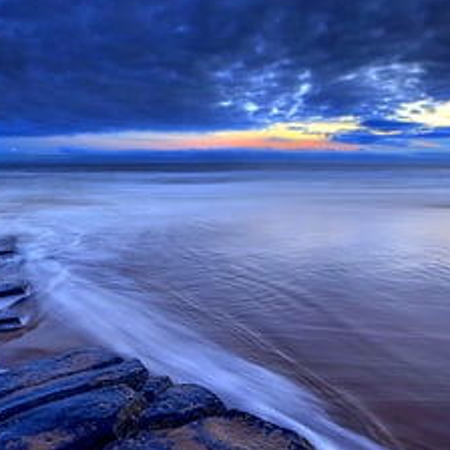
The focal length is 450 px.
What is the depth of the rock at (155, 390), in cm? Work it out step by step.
Edge pixels: (143, 396), (168, 376)
True size ≈ 22.1 cm
Size in the image = √((168 − 143)² + (396 − 376)²) = 32 px
Distance = focal length × true size / size in the image = 450 × 22.1 / 32 = 310.8 cm
